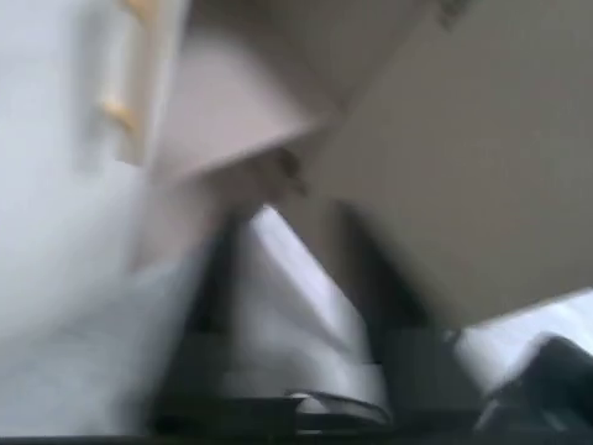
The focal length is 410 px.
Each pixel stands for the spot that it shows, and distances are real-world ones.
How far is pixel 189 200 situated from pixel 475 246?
1.718 ft

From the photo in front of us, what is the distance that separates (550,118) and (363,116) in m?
0.237

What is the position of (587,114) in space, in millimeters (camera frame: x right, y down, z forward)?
(286, -107, 424)

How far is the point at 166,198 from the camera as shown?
78.7 cm

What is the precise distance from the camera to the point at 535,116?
454 millimetres

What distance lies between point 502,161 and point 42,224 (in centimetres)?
50.7

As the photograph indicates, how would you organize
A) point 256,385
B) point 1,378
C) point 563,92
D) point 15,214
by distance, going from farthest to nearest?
point 256,385, point 1,378, point 563,92, point 15,214

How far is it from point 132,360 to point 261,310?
11.15 inches

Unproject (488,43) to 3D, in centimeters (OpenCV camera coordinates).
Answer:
(19.9, -18.6, 43.9)

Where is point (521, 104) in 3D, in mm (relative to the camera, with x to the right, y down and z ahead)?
(240, -126, 454)

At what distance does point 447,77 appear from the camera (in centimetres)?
48.8

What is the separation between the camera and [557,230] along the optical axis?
1.684 feet

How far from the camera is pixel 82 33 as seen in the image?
208mm

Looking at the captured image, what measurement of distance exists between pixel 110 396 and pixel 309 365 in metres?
0.413

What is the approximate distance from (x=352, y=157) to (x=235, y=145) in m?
0.219

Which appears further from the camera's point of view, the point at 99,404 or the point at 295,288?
the point at 295,288

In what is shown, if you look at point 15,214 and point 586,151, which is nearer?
point 15,214

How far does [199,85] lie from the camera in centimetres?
54.5

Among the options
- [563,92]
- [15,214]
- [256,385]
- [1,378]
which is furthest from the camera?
[256,385]

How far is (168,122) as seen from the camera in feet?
1.628

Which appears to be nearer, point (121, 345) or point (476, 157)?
point (476, 157)

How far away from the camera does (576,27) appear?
0.387 meters

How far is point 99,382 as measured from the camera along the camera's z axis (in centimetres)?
68.3
